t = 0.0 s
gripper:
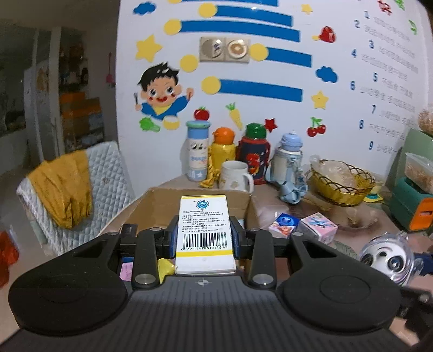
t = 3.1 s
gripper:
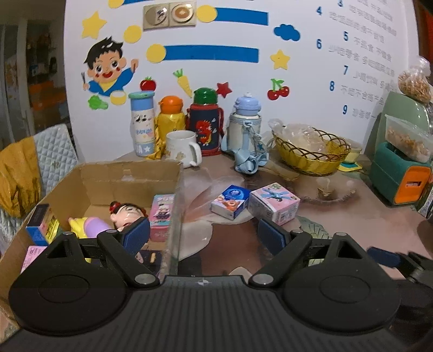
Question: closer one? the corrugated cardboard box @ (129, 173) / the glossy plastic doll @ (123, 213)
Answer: glossy plastic doll

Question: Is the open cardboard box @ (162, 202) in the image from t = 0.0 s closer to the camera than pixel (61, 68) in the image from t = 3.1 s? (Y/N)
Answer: Y.

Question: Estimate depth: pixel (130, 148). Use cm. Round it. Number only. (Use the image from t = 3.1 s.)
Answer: 70

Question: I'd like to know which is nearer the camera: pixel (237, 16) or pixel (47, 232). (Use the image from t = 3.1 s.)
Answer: pixel (47, 232)

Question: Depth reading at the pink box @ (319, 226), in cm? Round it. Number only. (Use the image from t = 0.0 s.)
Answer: 38

